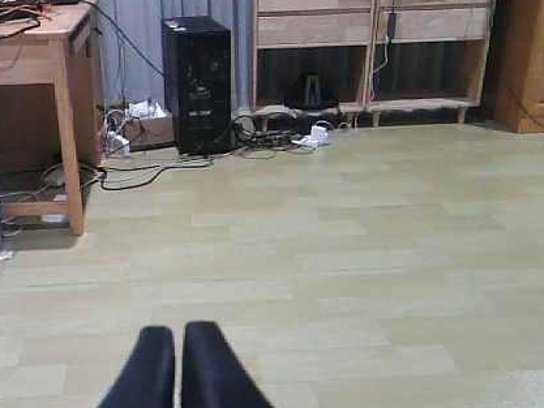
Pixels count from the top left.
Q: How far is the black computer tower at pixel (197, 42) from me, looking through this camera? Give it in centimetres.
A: The black computer tower at pixel (197, 42) sits about 286.5 cm away.
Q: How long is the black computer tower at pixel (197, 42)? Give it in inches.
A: Around 25.8 in, longest side.
